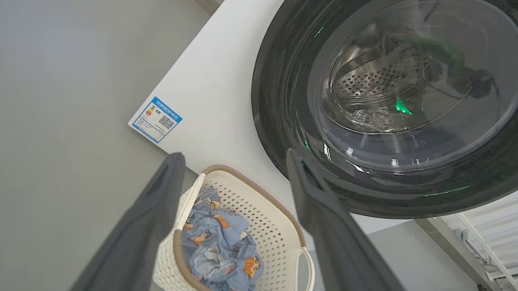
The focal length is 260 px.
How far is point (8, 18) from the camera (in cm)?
47.5
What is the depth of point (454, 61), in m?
0.368
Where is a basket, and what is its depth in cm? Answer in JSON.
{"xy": [275, 231], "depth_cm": 55.2}
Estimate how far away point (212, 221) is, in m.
0.471
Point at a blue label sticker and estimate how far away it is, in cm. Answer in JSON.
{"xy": [156, 121], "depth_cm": 49.5}
